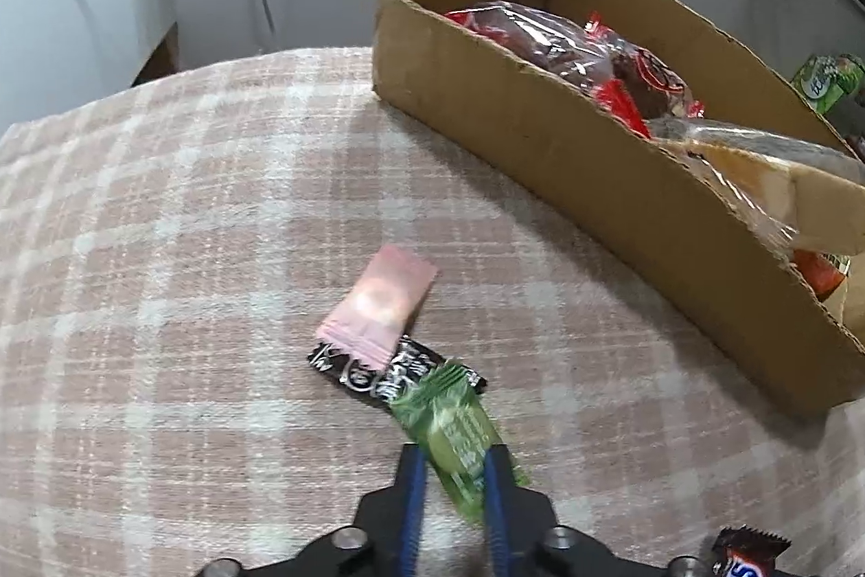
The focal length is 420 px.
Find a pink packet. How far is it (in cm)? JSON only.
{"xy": [377, 309], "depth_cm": 12.6}
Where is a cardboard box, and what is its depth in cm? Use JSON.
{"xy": [613, 182], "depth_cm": 12.4}
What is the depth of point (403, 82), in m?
0.150
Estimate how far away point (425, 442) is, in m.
0.121
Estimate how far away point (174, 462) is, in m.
0.112
